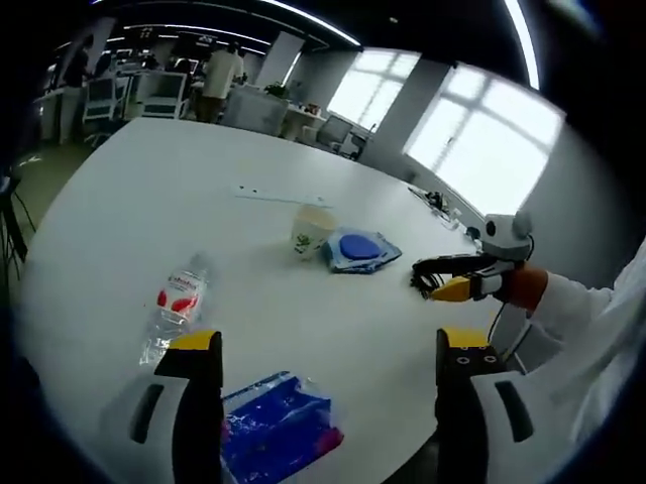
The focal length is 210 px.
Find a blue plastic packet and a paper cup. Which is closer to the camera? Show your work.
Blue plastic packet: at (286, 408), depth: about 16.6 cm
Paper cup: at (310, 229), depth: about 33.3 cm
Compare the depths: 16.6 < 33.3
Closer: blue plastic packet
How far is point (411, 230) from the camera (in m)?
0.78
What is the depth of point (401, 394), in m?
0.24
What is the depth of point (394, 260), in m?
0.53
